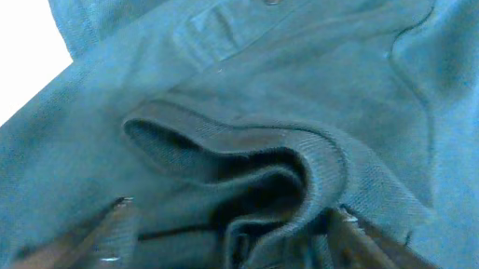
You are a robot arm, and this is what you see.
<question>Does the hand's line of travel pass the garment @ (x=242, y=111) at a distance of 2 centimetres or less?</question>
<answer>yes</answer>
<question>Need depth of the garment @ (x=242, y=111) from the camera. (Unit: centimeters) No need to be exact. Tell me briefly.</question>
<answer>I'd estimate 15 centimetres.</answer>
